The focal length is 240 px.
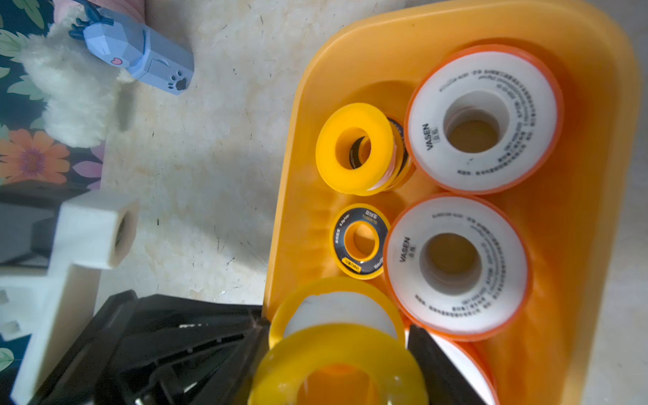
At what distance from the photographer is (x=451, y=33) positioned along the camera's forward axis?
127 mm

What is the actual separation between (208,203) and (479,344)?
29.7 centimetres

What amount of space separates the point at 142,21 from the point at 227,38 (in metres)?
0.177

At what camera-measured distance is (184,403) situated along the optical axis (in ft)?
0.403

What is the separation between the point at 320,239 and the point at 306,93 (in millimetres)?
101

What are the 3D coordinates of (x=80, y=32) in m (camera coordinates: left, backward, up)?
(0.254, -0.259, 0.165)

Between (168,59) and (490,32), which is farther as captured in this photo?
(168,59)

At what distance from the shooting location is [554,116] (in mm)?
111

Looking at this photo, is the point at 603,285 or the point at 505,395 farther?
the point at 505,395

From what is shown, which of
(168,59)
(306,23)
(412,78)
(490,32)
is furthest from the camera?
(168,59)

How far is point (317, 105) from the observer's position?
0.169 m

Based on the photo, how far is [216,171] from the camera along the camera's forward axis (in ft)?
0.983

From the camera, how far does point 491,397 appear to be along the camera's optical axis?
120mm

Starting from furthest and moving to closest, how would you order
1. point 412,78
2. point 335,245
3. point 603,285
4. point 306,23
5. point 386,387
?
point 306,23 → point 335,245 → point 412,78 → point 603,285 → point 386,387

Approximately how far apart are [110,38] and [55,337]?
280 mm

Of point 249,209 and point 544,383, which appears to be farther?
point 249,209

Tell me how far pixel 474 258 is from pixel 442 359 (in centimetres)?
9.1

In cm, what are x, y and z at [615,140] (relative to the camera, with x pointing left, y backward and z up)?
(-11.7, -9.5, 2.3)

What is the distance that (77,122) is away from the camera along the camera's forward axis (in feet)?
1.111

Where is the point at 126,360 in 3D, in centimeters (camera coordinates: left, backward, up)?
(9.4, -11.7, -7.0)

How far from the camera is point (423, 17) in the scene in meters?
0.126

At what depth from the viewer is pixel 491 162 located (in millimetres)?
121

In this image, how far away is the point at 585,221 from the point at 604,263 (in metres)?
0.018
